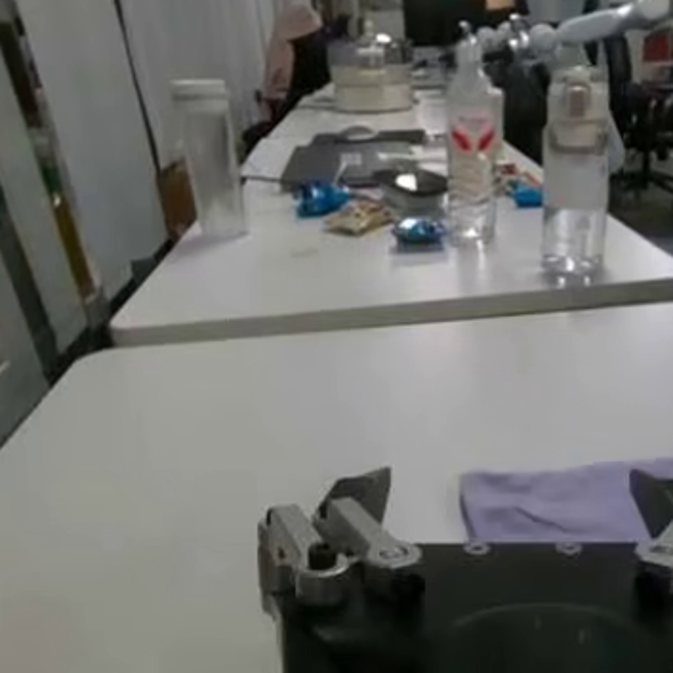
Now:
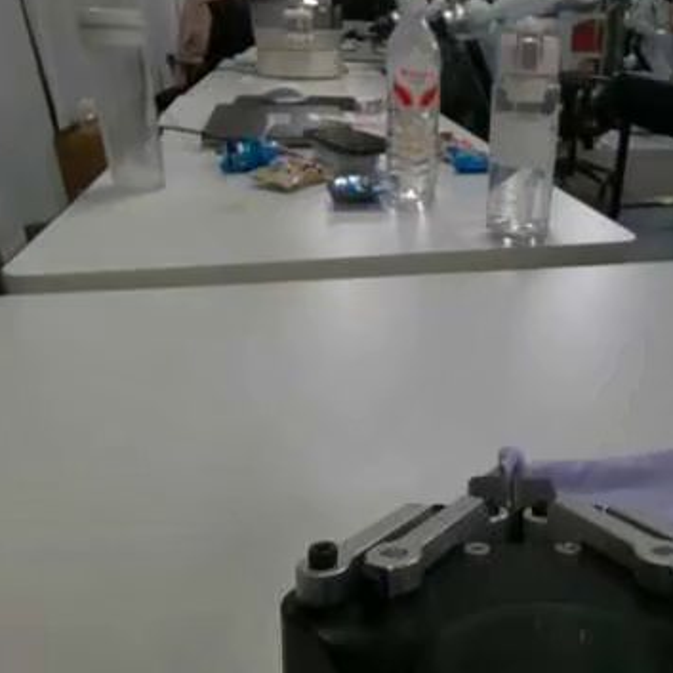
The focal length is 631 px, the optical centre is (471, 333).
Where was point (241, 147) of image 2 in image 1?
[315, 192]
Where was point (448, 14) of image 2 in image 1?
[514, 42]
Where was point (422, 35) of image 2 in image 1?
[478, 83]
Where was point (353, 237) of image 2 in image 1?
[416, 279]
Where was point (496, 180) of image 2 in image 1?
[550, 220]
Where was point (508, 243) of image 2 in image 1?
[562, 282]
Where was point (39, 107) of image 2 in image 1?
[142, 153]
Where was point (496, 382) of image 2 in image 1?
[542, 428]
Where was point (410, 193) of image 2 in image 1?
[471, 232]
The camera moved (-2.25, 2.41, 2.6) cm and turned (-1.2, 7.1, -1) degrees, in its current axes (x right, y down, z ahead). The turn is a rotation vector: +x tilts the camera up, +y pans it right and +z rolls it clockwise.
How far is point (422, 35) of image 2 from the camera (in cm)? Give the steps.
In image 1: (478, 83)
Lens distortion: small
With the camera's turn undone = (478, 83) rotated by (1.2, -7.1, 1) degrees = (404, 66)
Shift in y = 66 - 35 = 31 px
Pixels from centre = 66 - 333 = -267 px
Depth = (focal length * move down - pixels from centre * move ahead) / shift = (631 * 2.41 - (-267) * 2.6) / 31 = (1520.71 - (-694.2)) / 31 = 2214.91 / 31 = 71.4 cm
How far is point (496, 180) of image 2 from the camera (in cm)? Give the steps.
In image 1: (550, 220)
Lens distortion: small
With the camera's turn undone = (550, 220) rotated by (1.2, -7.1, 1) degrees = (474, 208)
Shift in y = 208 - 180 = 28 px
Pixels from centre = 208 - 333 = -125 px
Depth = (focal length * move down - pixels from centre * move ahead) / shift = (631 * 2.41 - (-125) * 2.6) / 28 = (1520.71 - (-325)) / 28 = 1845.71 / 28 = 65.9 cm
